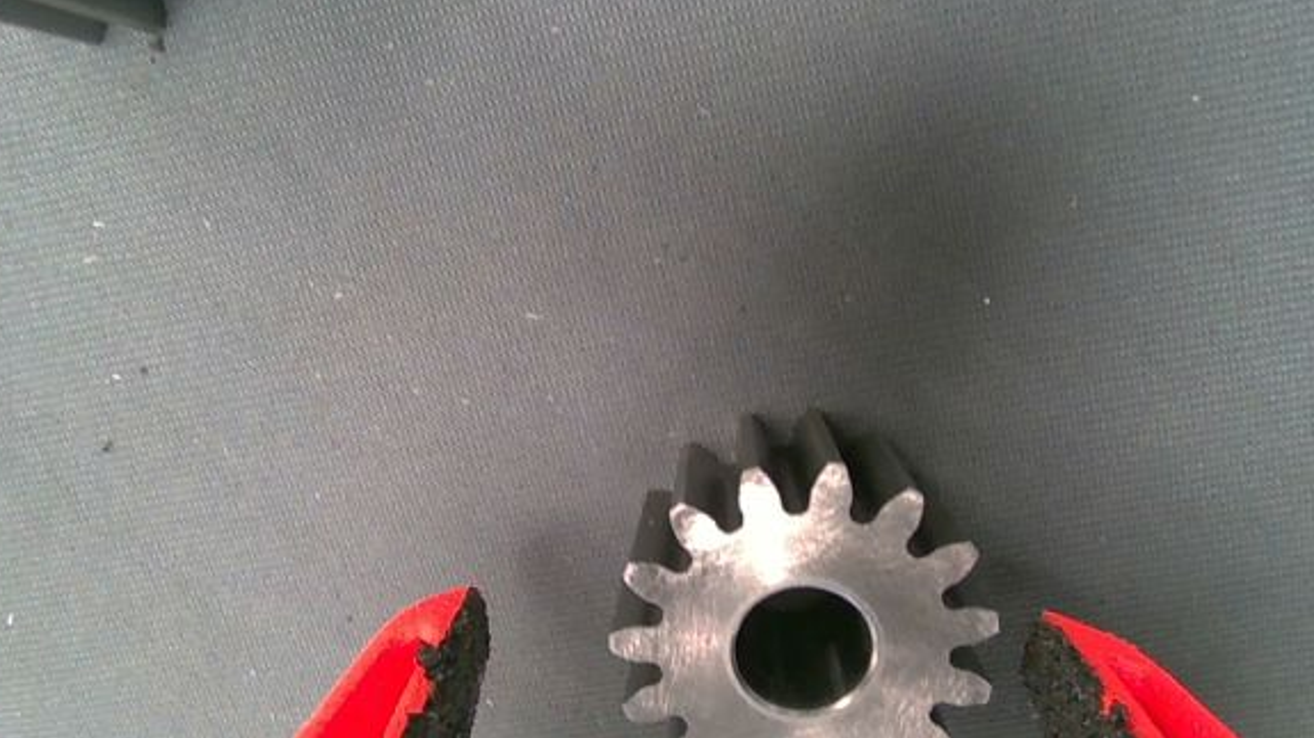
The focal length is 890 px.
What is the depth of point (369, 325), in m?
0.112
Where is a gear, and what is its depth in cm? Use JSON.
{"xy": [800, 634], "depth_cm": 10.7}
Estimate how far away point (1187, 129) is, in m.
0.103
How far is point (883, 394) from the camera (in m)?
0.112
